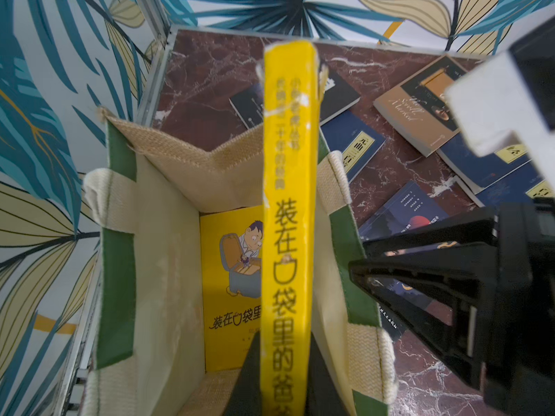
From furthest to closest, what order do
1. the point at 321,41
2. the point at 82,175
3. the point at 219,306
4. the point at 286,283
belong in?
the point at 321,41 > the point at 82,175 > the point at 219,306 > the point at 286,283

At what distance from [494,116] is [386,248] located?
10.1 centimetres

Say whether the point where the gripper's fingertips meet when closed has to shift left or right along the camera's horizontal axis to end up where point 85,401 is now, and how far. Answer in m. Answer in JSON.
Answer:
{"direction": "left", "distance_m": 0.107}

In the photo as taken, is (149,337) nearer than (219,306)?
Yes

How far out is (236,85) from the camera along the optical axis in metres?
0.476

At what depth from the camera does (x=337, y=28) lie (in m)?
0.517

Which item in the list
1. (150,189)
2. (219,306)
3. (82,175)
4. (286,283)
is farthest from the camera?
(82,175)

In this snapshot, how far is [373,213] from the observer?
408mm

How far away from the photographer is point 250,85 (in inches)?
18.76

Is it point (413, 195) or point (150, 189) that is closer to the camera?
point (150, 189)

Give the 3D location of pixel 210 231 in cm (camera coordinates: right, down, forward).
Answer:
(-10.3, 3.3, 36.0)

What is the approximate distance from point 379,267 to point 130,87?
56.2cm

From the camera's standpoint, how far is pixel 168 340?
0.220 meters

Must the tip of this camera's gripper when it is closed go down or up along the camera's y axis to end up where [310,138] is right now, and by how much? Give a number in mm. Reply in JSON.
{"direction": "up", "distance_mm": 66}

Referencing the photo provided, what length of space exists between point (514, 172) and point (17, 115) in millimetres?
762

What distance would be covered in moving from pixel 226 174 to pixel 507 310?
0.209m

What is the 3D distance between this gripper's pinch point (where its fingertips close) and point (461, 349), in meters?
0.093

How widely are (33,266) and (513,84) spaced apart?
48.1 centimetres

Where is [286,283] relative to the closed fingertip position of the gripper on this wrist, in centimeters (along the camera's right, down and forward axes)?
(0.0, -3.2, -3.7)

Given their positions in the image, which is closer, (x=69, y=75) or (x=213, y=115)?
(x=69, y=75)

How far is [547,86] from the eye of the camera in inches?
2.72

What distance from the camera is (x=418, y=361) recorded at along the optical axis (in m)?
0.345

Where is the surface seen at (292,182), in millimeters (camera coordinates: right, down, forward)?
(4, -6, 57)

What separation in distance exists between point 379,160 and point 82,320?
574 millimetres

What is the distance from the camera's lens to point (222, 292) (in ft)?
1.106

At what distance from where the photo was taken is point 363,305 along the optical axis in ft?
0.514

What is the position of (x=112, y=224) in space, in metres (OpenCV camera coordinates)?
(-0.112, 0.011, 0.161)
